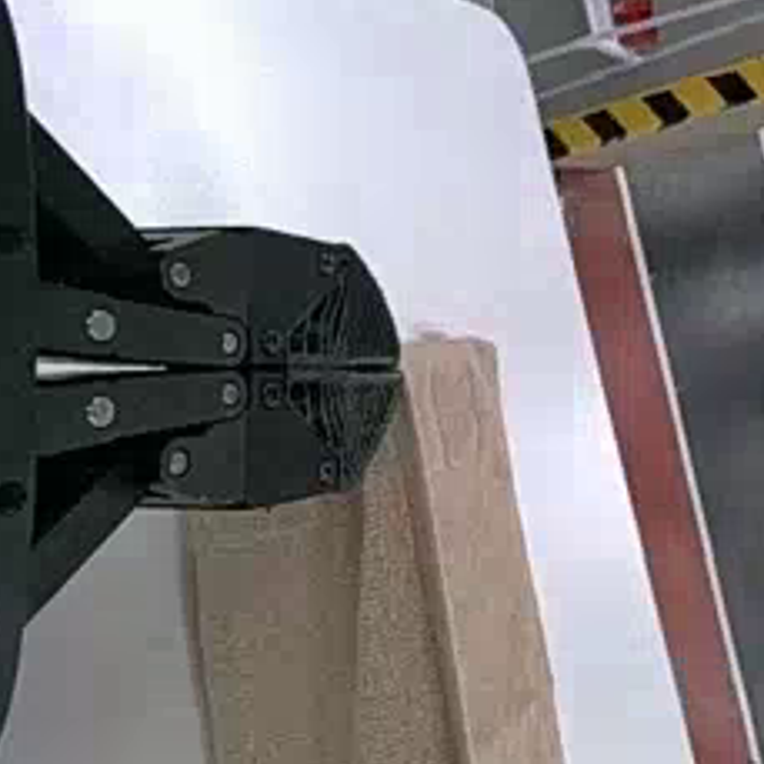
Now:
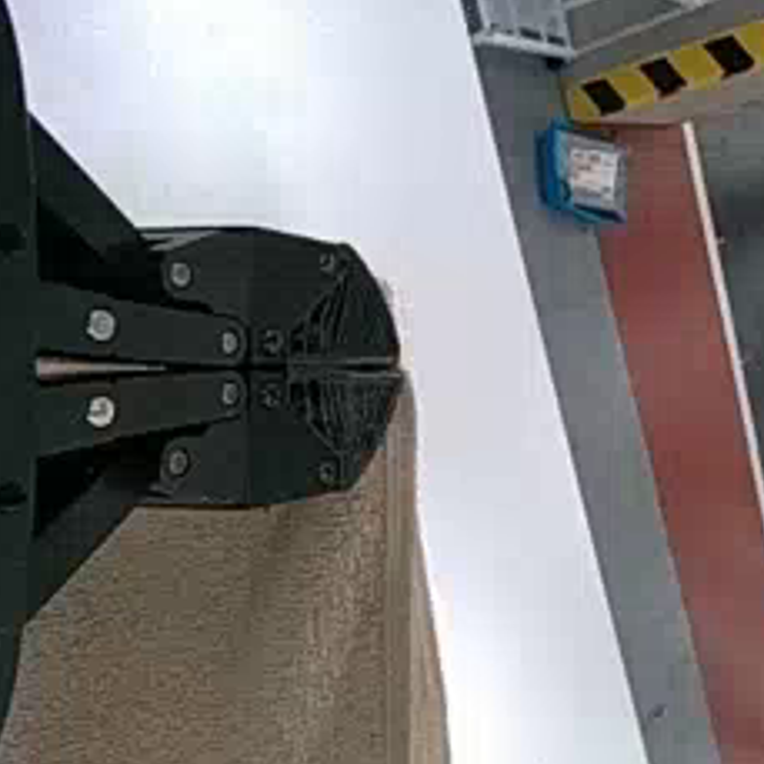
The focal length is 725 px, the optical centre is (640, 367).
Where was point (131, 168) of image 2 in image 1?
[362, 220]
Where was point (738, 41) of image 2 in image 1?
[675, 95]
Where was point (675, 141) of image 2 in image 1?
[611, 184]
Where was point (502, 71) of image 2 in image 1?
hidden
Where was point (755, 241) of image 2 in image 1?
[684, 278]
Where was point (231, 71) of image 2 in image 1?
[408, 147]
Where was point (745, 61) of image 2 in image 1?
[681, 113]
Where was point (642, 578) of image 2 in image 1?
hidden
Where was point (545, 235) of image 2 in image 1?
hidden
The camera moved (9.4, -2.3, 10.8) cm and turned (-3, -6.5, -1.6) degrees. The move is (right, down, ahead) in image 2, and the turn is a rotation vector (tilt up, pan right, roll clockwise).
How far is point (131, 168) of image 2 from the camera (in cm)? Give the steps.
Same point in image 1: (362, 220)
Lens distortion: small
Corrected for the turn = (362, 220) rotated by (3, 6.5, 1.6) degrees = (455, 180)
Shift in x = 455 - 131 = 324 px
Pixels from centre = 455 - 640 = -185 px
Depth = (focal length * move right - pixels from centre * move ahead) / shift = (725 * 9.4 - (-185) * 10.8) / 324 = (6815 - (-1998)) / 324 = 8813 / 324 = 27.2 cm
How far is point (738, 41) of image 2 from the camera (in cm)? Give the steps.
Same point in image 1: (675, 95)
Lens distortion: small
Corrected for the turn = (675, 95) rotated by (3, 6.5, 1.6) degrees = (768, 49)
Shift in x = 768 - 738 = 30 px
Pixels from centre = 768 - 640 = 128 px
Depth = (focal length * move right - pixels from centre * move ahead) / shift = (725 * 9.4 - 128 * 10.8) / 30 = (6815 - 1382.4) / 30 = 5432.6 / 30 = 181.1 cm
